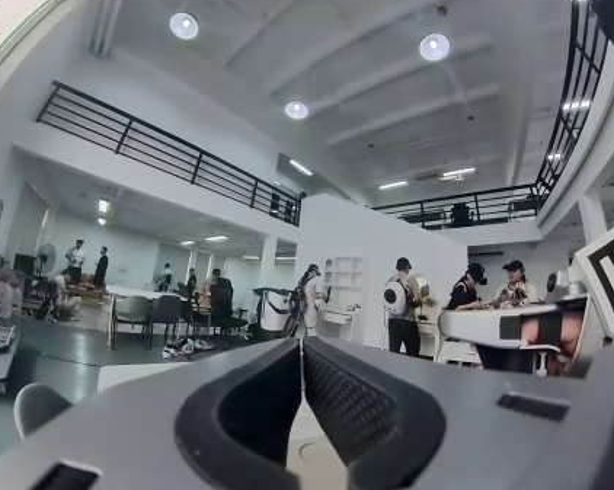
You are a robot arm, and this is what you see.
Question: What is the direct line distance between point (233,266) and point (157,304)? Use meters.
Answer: 5.09 metres

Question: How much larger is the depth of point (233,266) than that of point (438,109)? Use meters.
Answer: 2.66 metres

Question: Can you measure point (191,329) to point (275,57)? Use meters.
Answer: 6.41 metres

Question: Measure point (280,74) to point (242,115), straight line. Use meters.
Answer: 1.43 metres

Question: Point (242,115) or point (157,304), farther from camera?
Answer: point (242,115)

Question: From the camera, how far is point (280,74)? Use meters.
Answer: 4.53 metres

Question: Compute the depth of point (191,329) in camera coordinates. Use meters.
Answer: 4.16 metres

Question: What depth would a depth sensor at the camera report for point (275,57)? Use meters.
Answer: 4.04 metres

